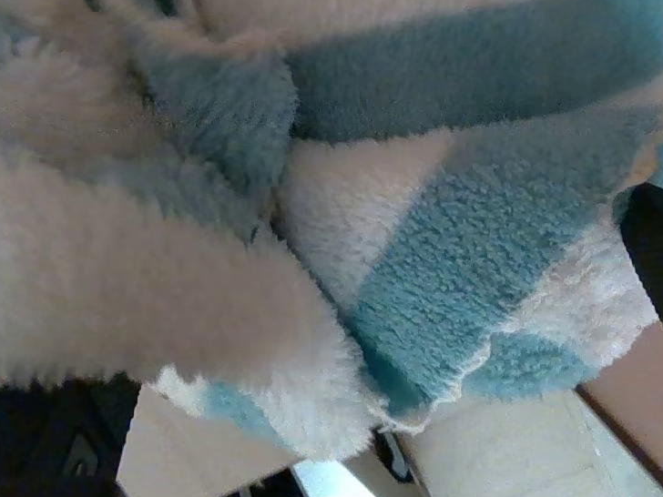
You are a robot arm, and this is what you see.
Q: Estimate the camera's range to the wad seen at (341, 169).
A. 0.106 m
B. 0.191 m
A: A
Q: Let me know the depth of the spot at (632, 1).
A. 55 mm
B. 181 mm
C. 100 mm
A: C
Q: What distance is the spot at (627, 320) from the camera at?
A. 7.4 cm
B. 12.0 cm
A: B
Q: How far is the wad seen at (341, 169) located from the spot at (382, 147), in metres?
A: 0.008 m
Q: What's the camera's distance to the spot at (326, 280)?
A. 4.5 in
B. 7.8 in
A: A
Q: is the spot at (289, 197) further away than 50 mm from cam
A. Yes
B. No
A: A
